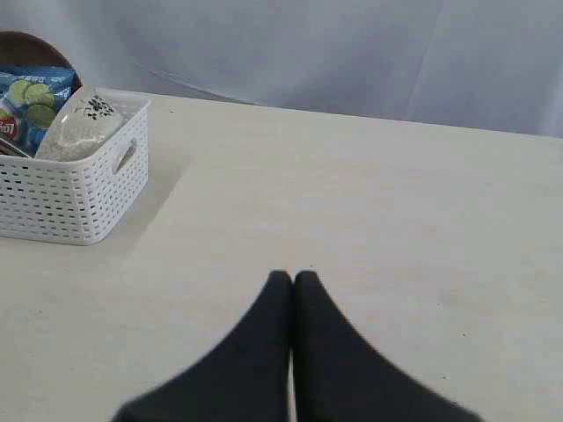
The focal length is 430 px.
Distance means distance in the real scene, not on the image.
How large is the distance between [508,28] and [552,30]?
0.070 metres

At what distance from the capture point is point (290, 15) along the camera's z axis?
83.2 cm

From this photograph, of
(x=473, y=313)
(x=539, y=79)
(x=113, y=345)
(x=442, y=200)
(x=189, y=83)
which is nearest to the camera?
(x=113, y=345)

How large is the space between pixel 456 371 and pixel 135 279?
25.6 cm

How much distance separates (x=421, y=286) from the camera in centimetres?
37.5

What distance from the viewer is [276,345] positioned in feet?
0.256

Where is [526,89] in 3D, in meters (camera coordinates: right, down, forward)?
(0.460, -0.197, 0.821)

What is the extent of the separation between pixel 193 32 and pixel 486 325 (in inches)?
30.59

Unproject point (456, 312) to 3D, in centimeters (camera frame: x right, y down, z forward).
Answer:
(14.2, 9.6, 35.3)

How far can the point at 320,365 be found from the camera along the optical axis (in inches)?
2.81

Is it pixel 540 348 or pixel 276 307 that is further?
pixel 540 348

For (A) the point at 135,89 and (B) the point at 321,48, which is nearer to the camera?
(B) the point at 321,48

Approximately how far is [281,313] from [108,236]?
0.354 metres

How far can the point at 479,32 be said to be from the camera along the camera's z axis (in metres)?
0.787

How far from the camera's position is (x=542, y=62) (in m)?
0.791

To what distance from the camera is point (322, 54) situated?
86.6cm

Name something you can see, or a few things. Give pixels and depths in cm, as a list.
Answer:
- basket (76,199): 36.2 cm

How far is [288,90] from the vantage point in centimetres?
92.2
